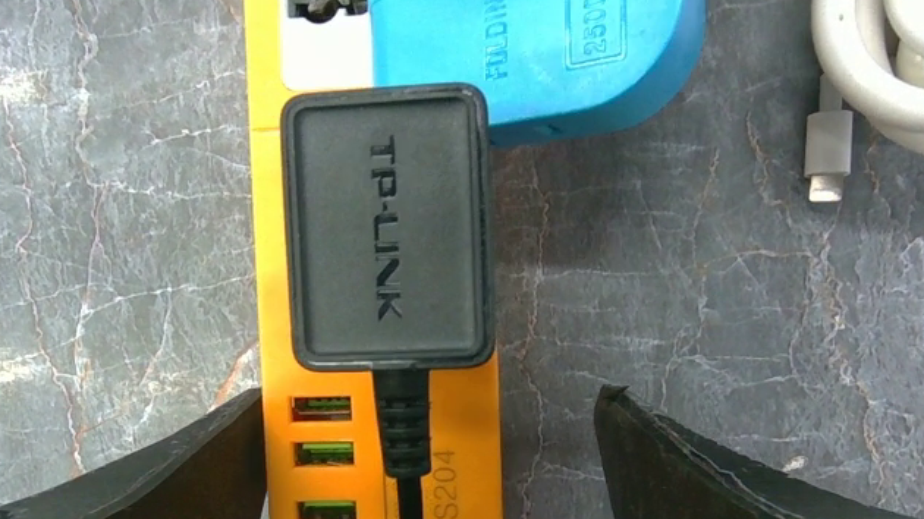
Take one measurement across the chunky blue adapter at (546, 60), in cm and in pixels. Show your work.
Real span ≈ 5.2 cm
Edges: (374, 60), (695, 60)
Span in the image = 695 − 374 = 321 px
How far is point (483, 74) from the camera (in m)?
0.10
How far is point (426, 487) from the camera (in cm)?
12.7
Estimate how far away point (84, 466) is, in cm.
16.7
